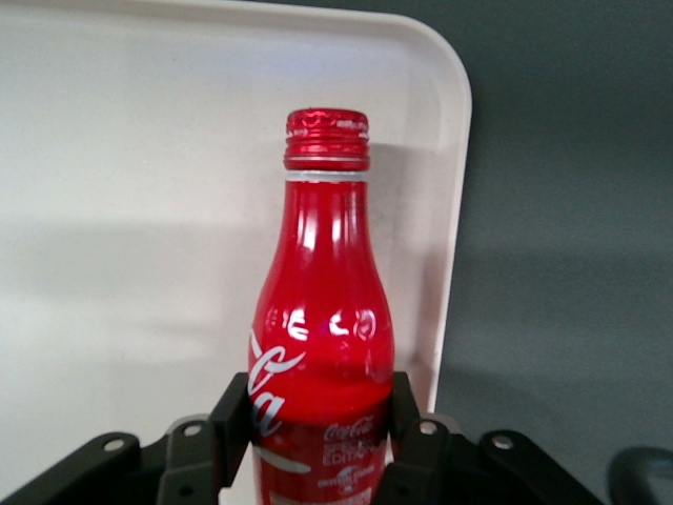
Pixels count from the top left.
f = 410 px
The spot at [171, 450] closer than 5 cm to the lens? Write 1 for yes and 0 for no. 0
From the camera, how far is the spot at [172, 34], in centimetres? Around 17.3 cm.
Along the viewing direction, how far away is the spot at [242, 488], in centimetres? Its depth is about 19.2 cm.
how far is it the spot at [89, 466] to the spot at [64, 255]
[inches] Best guess: 4.8 in.
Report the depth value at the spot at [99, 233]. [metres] 0.182 m from the camera.
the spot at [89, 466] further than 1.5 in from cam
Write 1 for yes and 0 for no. 1
